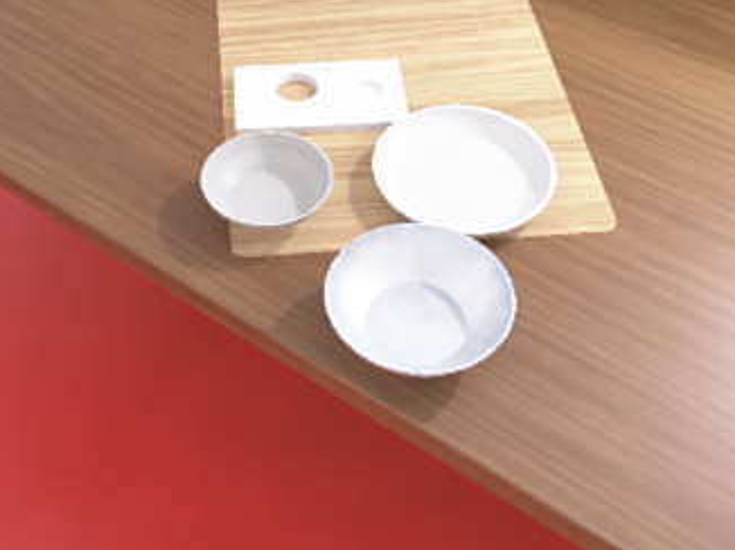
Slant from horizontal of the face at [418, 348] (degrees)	0 degrees
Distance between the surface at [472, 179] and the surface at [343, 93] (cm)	16.3 centimetres
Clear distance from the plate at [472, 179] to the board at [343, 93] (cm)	0.8 centimetres
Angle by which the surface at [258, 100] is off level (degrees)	0 degrees
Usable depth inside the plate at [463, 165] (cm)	2.1 centimetres
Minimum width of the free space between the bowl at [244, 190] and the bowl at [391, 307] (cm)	5.5 centimetres
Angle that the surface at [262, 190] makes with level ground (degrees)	0 degrees
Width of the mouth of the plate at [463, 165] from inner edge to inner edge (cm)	15.9 centimetres
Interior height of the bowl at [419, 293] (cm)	3.8 centimetres
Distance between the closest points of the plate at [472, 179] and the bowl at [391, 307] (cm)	2.6 centimetres
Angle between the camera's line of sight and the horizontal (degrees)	51 degrees
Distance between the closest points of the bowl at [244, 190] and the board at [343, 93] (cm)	4.1 centimetres
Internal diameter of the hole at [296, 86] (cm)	4.7 centimetres
